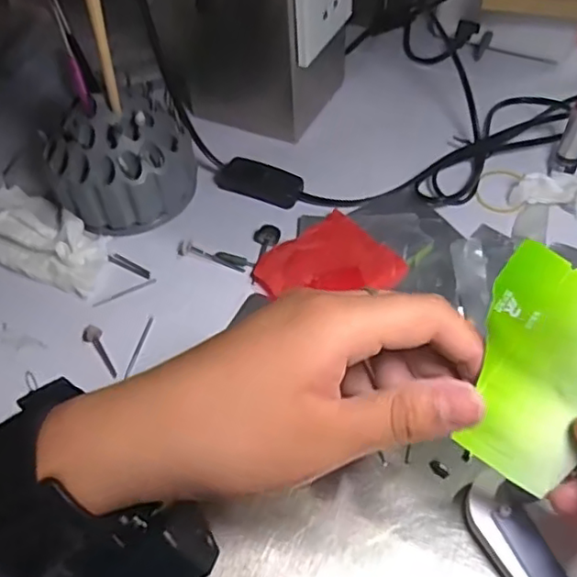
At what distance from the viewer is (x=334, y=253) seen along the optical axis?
406 millimetres

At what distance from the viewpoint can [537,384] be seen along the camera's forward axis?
244 mm

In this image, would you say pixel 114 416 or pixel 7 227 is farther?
pixel 7 227

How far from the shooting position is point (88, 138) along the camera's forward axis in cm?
40.0

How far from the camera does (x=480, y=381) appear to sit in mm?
254

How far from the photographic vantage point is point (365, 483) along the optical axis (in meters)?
0.311

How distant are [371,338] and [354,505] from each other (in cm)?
11.1

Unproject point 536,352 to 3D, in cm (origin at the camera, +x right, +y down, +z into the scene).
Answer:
(9.8, 2.5, 24.1)

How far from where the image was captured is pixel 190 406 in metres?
0.220

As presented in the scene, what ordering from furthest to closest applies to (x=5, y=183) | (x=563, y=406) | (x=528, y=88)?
(x=528, y=88) → (x=5, y=183) → (x=563, y=406)

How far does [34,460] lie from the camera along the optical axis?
220 mm

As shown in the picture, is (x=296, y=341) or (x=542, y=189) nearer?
(x=296, y=341)

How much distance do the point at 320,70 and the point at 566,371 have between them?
32.7 cm

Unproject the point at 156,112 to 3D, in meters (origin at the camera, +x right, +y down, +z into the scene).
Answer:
(-0.089, -0.119, 0.413)

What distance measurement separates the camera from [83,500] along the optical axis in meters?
0.219

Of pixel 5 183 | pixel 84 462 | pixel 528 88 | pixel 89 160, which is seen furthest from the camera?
pixel 528 88

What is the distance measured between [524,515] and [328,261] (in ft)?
0.622

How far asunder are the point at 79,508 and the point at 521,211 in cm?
35.1

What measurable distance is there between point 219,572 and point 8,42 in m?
0.514

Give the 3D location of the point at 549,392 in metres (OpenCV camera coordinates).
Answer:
(0.104, 0.041, 0.243)

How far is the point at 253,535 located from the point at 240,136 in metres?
0.317

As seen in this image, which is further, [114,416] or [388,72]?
[388,72]

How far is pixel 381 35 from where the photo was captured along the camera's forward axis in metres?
0.599
